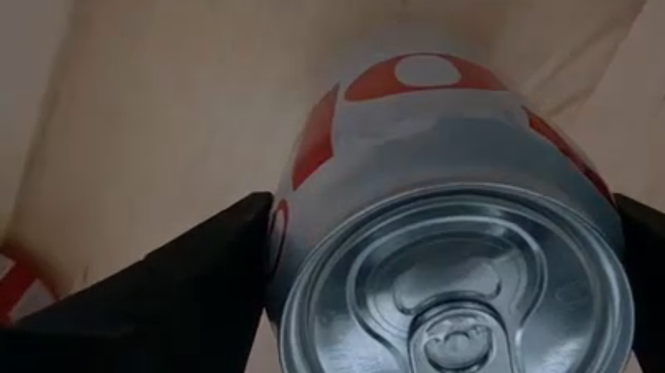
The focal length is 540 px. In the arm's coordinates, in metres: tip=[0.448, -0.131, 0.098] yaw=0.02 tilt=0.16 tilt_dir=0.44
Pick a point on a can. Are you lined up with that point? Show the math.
Can: at (452, 304)
Spot straight below the gripper: (437, 221)
Error right in the picture ≈ -0.003 m
Error up in the picture ≈ -0.001 m
Picture right, in the arm's axes = (cos(yaw), sin(yaw)) = (cos(0.02), sin(0.02)) = (1.000, 0.020)
Picture up, in the arm's axes = (-sin(yaw), cos(yaw)) = (-0.020, 1.000)
Move = error right × picture right + error up × picture up = -0.003 × (1.000, 0.020) + (-0.001) × (-0.020, 1.000) = (-0.003, -0.001) m
New position = tip + move = (0.448, -0.131) + (-0.003, -0.001) = (0.445, -0.132) m
Distance to move = √((-0.003)² + (-0.001)²) = 0.003 m
Lined up (within 0.02 m)? 0.003 < 0.02, so yes
